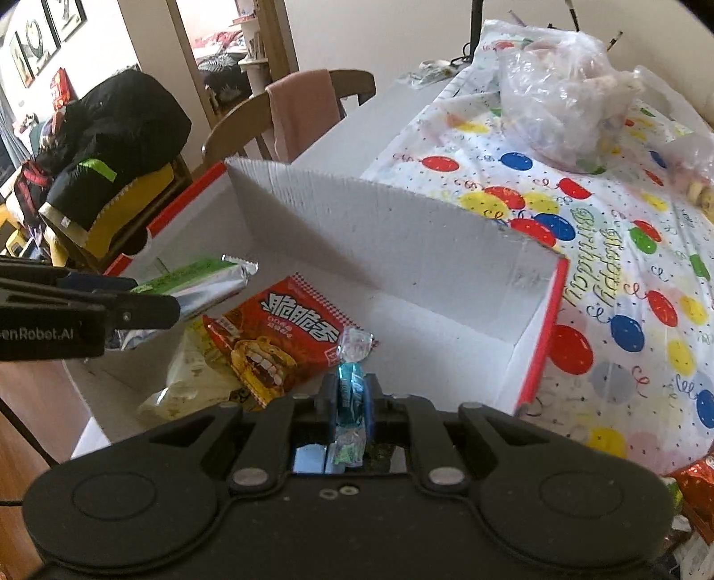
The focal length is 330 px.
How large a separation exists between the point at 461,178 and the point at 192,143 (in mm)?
1922

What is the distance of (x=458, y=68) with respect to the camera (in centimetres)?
61.3

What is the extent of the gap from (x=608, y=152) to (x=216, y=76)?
3.19 metres

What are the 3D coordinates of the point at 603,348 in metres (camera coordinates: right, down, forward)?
(0.222, 0.040, 0.228)

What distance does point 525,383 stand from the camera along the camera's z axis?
0.426ft

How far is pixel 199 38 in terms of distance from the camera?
252.2 cm

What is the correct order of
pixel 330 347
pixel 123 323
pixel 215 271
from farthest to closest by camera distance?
pixel 330 347 → pixel 215 271 → pixel 123 323

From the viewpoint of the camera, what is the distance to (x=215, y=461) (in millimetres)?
64

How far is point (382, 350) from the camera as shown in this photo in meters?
0.26

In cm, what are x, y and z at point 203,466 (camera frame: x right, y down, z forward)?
(-3.0, 3.4, 5.8)

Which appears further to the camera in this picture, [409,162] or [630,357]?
[409,162]

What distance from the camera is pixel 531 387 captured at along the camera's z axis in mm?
124

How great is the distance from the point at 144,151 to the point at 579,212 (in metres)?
1.71

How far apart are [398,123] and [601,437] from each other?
49.9 cm

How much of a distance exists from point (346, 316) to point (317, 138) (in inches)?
21.99

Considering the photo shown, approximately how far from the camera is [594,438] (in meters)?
0.19

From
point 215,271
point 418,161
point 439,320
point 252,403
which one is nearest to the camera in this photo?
point 215,271

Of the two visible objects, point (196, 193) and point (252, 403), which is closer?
point (252, 403)

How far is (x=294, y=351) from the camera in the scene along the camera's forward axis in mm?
226

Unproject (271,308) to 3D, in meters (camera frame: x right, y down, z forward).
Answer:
(-0.059, 0.004, 0.248)

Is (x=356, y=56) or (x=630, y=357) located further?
(x=356, y=56)

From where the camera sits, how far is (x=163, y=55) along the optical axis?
1.23 metres

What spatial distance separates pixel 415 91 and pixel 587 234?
449 millimetres
